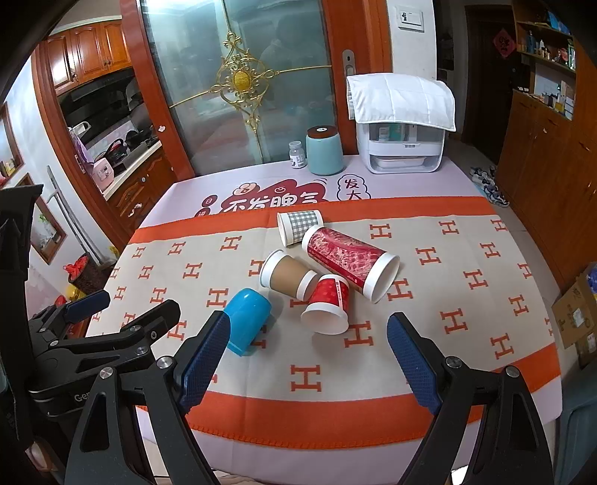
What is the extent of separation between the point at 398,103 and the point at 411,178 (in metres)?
0.241

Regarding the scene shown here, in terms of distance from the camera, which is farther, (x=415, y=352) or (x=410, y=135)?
(x=410, y=135)

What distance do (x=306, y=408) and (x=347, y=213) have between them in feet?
1.427

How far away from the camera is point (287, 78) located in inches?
23.71

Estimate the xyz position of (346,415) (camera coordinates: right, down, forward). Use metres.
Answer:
(0.056, 0.234, 0.274)

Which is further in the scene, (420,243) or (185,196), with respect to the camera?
(185,196)

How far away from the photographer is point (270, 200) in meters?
0.638

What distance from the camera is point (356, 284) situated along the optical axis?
1.197 ft

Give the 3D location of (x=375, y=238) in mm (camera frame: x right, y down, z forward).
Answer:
(147, -40, 489)

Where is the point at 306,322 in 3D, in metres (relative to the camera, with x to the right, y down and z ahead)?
(-0.003, 0.106, 0.359)

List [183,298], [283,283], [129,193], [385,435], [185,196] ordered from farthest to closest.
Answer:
[129,193], [185,196], [183,298], [283,283], [385,435]

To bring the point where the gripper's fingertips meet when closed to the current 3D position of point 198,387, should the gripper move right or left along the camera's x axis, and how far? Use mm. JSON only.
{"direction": "left", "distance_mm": 48}

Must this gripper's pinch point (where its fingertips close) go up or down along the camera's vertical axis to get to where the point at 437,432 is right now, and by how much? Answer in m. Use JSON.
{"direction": "down", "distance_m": 0.019}

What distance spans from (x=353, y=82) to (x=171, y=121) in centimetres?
68.4

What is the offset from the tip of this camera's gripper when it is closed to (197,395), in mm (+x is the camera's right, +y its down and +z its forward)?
(-47, 22, -54)

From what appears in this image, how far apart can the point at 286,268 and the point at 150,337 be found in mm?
290

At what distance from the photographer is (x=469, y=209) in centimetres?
50.8

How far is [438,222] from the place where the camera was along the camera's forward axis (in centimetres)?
49.5

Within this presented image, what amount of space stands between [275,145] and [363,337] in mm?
759

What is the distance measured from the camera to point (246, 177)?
0.766 m

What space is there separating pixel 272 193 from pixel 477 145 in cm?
349.6

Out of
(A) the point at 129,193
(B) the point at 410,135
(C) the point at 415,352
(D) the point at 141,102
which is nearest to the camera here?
(C) the point at 415,352

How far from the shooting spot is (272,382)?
1.058 ft

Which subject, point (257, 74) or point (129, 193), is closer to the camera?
point (257, 74)

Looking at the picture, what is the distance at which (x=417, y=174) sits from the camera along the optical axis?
643 millimetres

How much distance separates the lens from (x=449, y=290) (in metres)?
0.378

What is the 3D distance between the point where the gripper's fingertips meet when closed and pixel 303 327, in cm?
26.6
